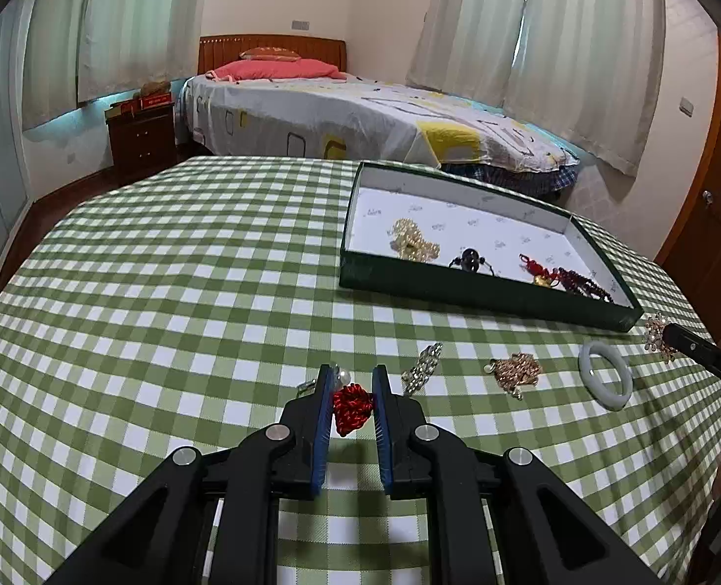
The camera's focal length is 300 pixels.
[request] What's the spatial distance between pixel (223, 323) and pixel (523, 440) (cm)? A rough figure will do. Number only.
[reply] 21
[request] Depth of pixel (360, 48) from the viewer (cm)? A rough figure will do. Number only.
[reply] 207
[request] Need the closer of pixel (304, 312) and pixel (355, 367) to the camera.
[reply] pixel (355, 367)
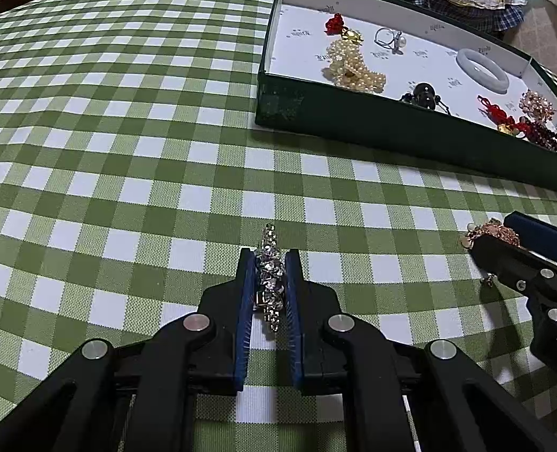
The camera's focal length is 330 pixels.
[request] What's the spatial distance between pixel (230, 115) and pixel (267, 231) (cm)? A rough figure will do. Number only.
[reply] 8
[request] Depth of pixel (388, 208) from the viewer (cm)? A rough figure will do. Number only.
[reply] 16
[request] Need the closer of pixel (14, 297) and pixel (230, 115) to the camera.
[reply] pixel (14, 297)
